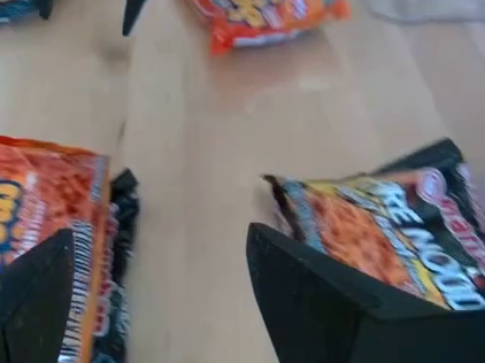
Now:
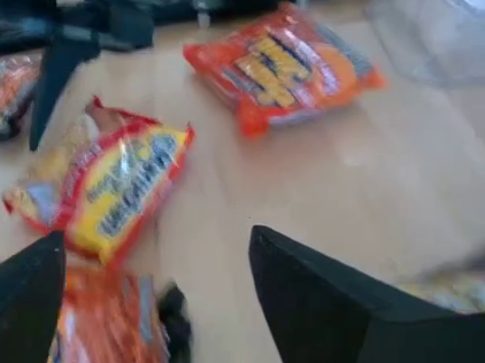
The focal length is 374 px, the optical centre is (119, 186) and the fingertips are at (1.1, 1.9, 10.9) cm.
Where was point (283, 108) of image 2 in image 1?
[252, 28]
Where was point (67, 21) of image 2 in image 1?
out of view
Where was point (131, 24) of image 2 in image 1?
out of view
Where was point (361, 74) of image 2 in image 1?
[328, 0]
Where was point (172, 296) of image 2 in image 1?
[126, 181]
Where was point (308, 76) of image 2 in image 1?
out of view
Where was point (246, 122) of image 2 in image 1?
[217, 41]
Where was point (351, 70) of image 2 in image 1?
out of view
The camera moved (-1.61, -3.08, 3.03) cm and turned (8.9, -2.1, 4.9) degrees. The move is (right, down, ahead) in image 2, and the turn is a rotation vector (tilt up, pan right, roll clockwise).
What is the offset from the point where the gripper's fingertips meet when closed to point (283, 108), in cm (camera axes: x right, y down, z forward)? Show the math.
In image 1: (252, 28)
Lens distortion: small
With the camera's turn undone = (252, 28) rotated by (-8.9, 2.1, -4.9) degrees = (249, 80)
Shift in x = 249 - 283 = -34 px
Pixels from centre = 249 - 119 = 130 px
Depth = (focal length * move right - pixels from centre * move ahead) / shift = (374 * (-1.61) - 130 * 3.03) / (-34) = (-602.14 - 393.9) / (-34) = -996.04 / (-34) = 29.3 cm
Right of the camera = (x - centre x) * depth / focal length = (283 - 119) * 29.3 / 374 = 12.8 cm
Down from the camera = (y - centre y) * depth / focal length = (108 - 186) * 29.3 / 374 = -6.1 cm
From the fingertips = (right, down, depth) - fingertips = (12.8, -6.1, 29.3) - (1.1, 1.9, 10.9) = (11.7, -8.0, 18.4) cm
Between the fingers? no
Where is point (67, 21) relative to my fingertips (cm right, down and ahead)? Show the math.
In image 1: out of view, so can't triangulate
Estimated depth ≈ 23.3 cm
Right of the camera = (x - centre x) * depth / focal length = (67 - 119) * 23.3 / 374 = -3.2 cm
Down from the camera = (y - centre y) * depth / focal length = (21 - 186) * 23.3 / 374 = -10.3 cm
From the fingertips = (right, down, depth) - fingertips = (-3.2, -10.3, 23.3) - (1.1, 1.9, 10.9) = (-4.3, -12.2, 12.4) cm
Between the fingers? no
